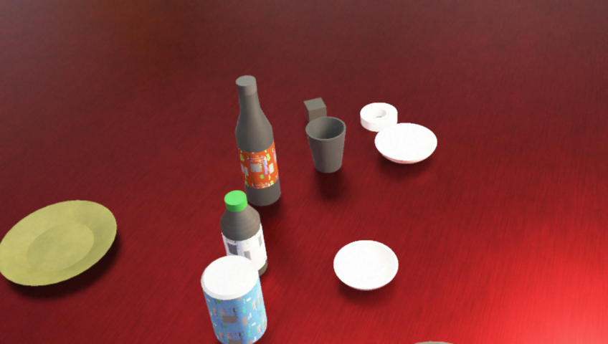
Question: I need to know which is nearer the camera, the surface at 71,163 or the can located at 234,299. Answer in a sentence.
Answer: It looks like the can located at 234,299 is nearer.

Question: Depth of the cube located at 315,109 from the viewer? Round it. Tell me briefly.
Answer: Around 48 inches.

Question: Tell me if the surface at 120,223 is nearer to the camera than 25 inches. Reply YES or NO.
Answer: NO

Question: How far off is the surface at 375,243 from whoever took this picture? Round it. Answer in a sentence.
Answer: It's roughly 37 inches from the lens.

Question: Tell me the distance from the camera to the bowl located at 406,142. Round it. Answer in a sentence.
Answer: The depth is 46 inches.

